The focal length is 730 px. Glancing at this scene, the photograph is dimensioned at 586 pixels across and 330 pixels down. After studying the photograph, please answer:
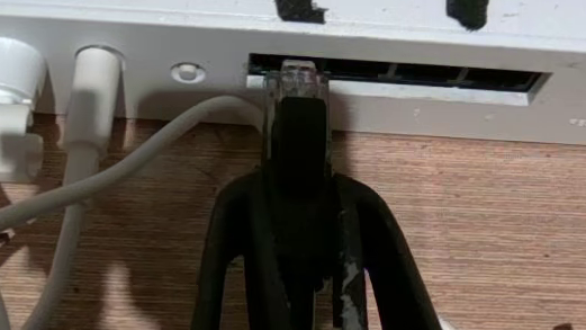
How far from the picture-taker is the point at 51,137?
149mm

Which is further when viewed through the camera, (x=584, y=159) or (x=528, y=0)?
(x=584, y=159)

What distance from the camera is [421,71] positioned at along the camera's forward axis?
0.146 meters

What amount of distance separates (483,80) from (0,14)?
0.297 feet

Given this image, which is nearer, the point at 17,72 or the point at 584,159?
the point at 17,72

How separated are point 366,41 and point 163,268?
58mm

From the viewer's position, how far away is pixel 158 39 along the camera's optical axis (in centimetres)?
12.9

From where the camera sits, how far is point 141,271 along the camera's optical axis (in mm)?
142

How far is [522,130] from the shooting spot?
160mm

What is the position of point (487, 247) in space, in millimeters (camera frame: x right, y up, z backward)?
(40, -17, -153)

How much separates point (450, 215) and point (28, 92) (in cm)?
8.7

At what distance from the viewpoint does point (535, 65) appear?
13.8 cm

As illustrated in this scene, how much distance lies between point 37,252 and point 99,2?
0.169ft

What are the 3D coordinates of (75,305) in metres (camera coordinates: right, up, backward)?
(-0.042, -0.027, -0.138)

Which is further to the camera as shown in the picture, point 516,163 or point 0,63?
point 516,163

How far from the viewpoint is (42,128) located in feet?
0.489

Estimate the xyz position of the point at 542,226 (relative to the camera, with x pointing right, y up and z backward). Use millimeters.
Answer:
(52, -13, -157)

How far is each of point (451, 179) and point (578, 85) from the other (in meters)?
0.031

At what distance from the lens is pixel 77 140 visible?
124 mm

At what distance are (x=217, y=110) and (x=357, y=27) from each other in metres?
0.035

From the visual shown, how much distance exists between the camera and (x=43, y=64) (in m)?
0.132
